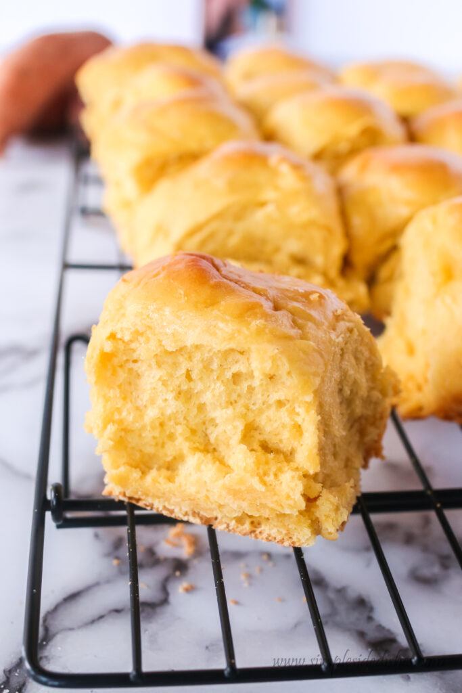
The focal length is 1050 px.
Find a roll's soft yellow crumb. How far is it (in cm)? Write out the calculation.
Location: (235, 398)
Edge pixels: (99, 321), (359, 469)
Span in the image = √((359 − 99)² + (469 − 321)²) = 299 px
Physical span ≈ 7.0 cm
Distance from the camera = focal length × physical span ÷ span in the image = 1050 × 7.0 ÷ 299 = 24.6 cm
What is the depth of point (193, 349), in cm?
24.2
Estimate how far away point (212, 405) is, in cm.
24.7
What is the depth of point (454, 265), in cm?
28.5
